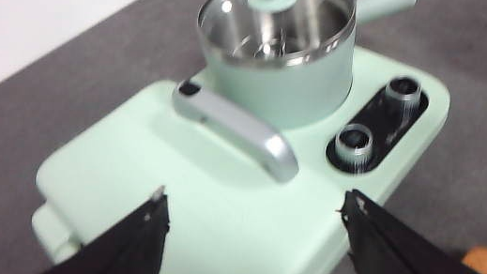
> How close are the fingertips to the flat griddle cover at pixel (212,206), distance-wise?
0.225 m
